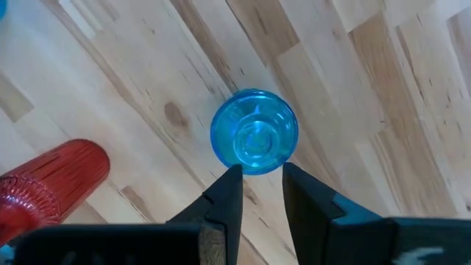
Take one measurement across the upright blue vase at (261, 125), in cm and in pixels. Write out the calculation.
Physical size ~ 6.8 cm
Endpoints: (223, 163), (285, 102)
Size in pixels = sqrt((285 - 223)**2 + (163 - 102)**2) = 87 px
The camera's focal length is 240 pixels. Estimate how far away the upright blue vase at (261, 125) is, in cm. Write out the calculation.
Distance = focal length * physical size / size in pixels = 240 * 6.8 / 87 = 18.8 cm
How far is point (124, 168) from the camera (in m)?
0.277
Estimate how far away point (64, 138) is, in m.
0.263
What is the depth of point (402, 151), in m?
0.285
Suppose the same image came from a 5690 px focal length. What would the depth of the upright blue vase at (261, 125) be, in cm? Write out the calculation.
Distance = focal length * physical size / size in pixels = 5690 * 6.8 / 87 = 444.7 cm
